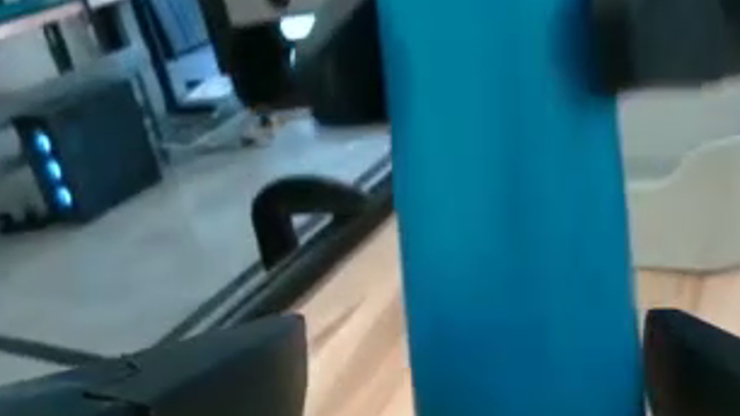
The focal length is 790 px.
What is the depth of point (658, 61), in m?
0.100
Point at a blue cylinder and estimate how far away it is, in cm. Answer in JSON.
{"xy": [506, 163], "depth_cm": 9.3}
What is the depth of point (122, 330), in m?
2.303
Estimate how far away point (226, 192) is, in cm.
320.6
